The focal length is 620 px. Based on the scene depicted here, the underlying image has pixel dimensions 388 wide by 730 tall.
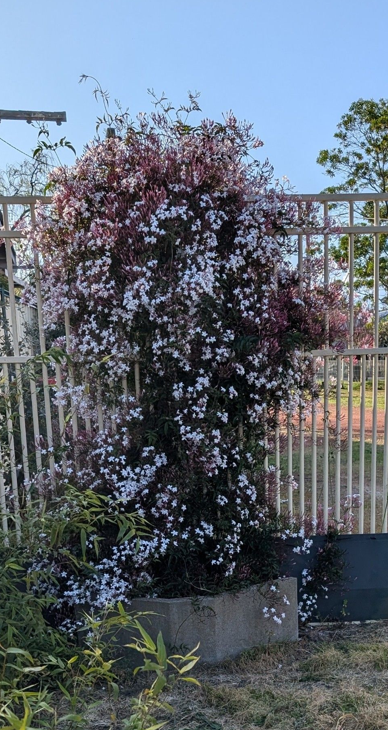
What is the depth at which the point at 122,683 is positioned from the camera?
3.43m

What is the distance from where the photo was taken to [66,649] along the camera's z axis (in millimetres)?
3048

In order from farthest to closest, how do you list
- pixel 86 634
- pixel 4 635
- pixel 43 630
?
pixel 86 634 → pixel 43 630 → pixel 4 635

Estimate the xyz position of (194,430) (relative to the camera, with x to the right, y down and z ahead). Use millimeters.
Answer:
(2, 365, 3485)

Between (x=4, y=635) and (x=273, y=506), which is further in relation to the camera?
(x=273, y=506)

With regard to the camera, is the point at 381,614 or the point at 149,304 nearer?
the point at 149,304

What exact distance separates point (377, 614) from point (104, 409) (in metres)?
2.28

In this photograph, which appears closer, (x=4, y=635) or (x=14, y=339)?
(x=4, y=635)

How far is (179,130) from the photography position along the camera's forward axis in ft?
12.1

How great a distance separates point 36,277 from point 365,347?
2197 mm

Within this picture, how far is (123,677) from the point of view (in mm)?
3501

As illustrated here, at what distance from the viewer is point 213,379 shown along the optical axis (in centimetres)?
358

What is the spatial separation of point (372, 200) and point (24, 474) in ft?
9.57

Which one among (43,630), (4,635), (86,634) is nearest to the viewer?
(4,635)

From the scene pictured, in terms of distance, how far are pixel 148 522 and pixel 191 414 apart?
66cm

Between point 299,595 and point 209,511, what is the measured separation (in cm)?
96

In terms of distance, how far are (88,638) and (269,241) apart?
2.34 m

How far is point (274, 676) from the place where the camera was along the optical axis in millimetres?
3473

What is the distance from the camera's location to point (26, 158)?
7261 mm

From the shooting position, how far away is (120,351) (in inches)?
139

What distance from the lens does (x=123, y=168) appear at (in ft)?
11.7

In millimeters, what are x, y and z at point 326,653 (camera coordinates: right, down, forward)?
(764, 1660, 3600)

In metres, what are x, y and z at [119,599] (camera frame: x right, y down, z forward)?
(-0.40, 1.26, 3.36)
